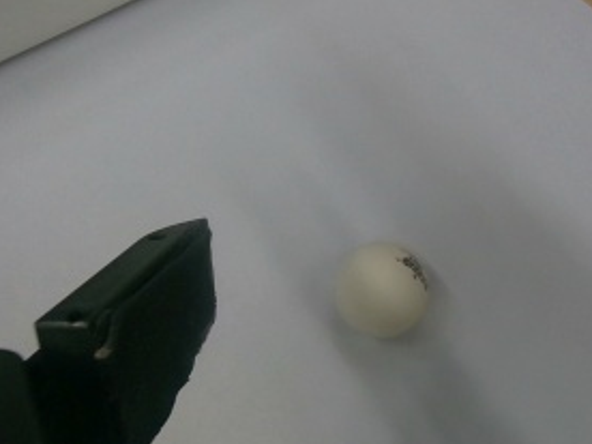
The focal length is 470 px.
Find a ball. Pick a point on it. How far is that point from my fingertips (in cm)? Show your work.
Where the fingertips would meet: pixel (402, 245), depth ≈ 11.2 cm
Ball: pixel (380, 288), depth ≈ 18.3 cm
Ahead = object depth - fingertip depth = 18.3 - 11.2 = 7.1 cm
Right of the fingertips ≈ -0.3 cm
Down from the fingertips ≈ 2.1 cm
Total distance = sqrt(ahead^2 + right^2 + down^2) = sqrt(7.1^2 + (-0.3)^2 + 2.1^2) = 7.4 cm
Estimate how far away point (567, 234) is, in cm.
23.6
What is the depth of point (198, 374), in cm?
20.6
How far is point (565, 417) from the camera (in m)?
0.20
